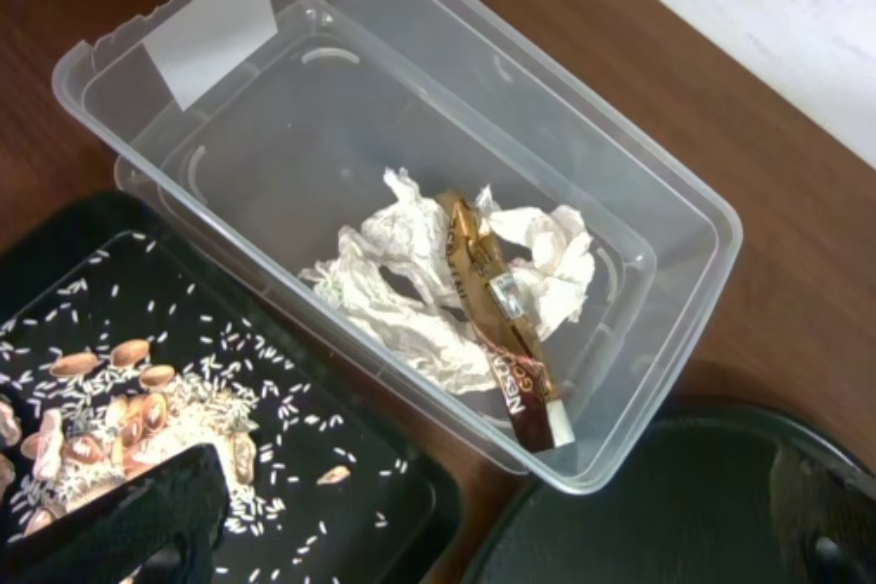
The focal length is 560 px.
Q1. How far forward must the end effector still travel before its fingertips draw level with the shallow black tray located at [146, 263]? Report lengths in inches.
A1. 9.0 in

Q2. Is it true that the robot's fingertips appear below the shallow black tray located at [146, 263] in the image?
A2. yes

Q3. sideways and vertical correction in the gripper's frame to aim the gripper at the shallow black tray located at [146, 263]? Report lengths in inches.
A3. 8.3 in left; 2.6 in down

